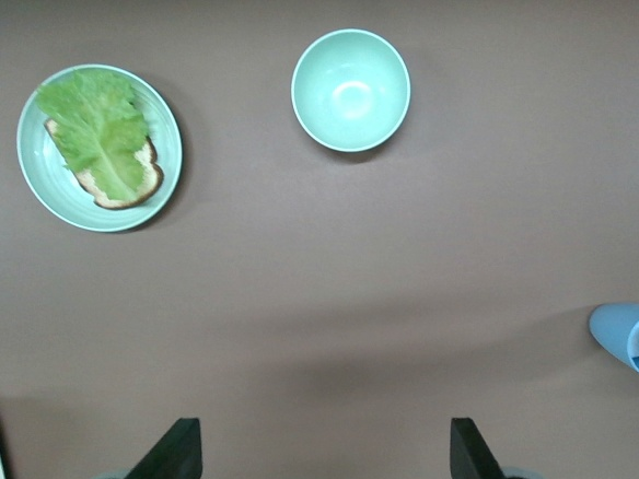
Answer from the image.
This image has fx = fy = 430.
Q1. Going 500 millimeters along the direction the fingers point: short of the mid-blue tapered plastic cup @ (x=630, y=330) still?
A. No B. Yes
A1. A.

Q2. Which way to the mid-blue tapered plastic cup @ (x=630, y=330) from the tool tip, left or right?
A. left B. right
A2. B.

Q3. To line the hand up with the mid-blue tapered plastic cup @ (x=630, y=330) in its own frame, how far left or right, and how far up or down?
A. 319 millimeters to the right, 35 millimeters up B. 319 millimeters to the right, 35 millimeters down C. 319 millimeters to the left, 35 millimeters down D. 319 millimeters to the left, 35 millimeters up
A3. B.

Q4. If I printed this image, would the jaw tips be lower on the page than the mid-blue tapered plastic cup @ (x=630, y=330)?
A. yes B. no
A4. A.

